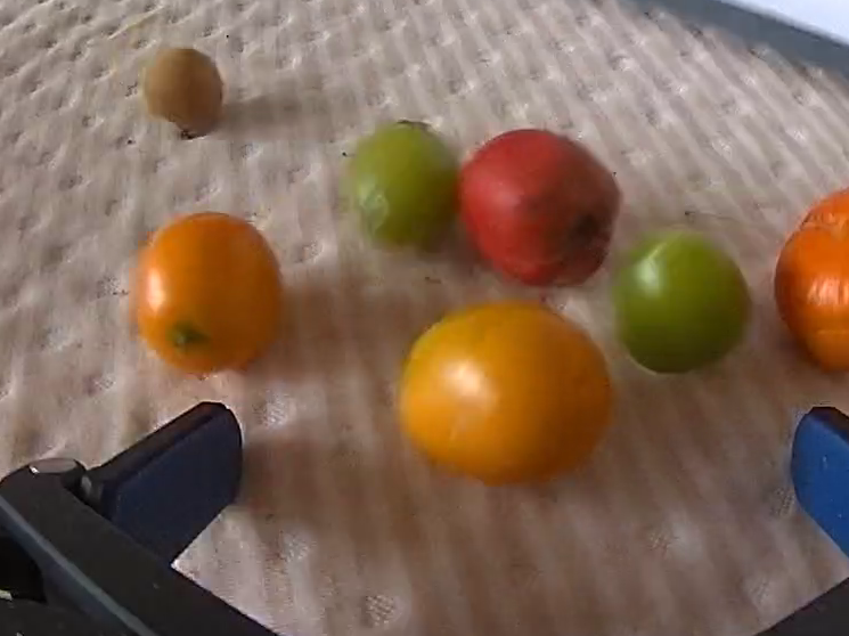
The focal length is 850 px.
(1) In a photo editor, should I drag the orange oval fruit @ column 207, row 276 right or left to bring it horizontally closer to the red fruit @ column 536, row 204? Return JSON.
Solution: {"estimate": "right"}
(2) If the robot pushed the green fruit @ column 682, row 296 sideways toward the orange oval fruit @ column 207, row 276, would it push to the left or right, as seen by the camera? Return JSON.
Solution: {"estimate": "left"}
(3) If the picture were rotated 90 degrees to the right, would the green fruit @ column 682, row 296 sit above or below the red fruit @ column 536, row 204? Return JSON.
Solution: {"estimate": "below"}
